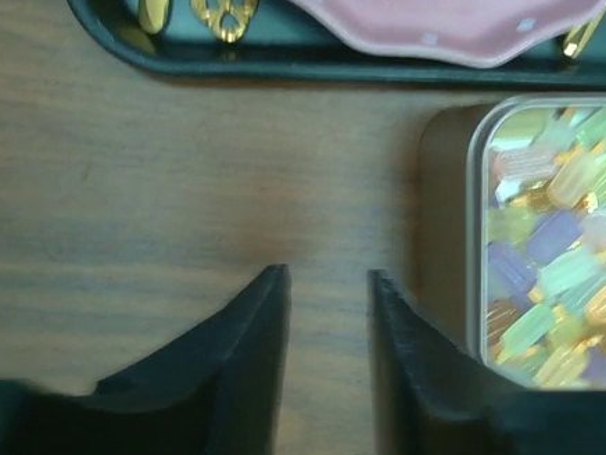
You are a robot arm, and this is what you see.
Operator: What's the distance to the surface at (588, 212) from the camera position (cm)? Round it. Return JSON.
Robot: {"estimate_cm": 24}
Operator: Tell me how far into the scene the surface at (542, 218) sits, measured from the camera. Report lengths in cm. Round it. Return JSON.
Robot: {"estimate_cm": 24}
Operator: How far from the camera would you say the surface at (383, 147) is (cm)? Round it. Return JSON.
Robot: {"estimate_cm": 23}
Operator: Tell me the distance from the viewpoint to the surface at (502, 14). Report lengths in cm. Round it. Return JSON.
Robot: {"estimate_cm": 21}
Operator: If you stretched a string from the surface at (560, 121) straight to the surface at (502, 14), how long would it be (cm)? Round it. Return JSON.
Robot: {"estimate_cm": 6}
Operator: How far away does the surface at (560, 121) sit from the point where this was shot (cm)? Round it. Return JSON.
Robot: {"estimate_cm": 23}
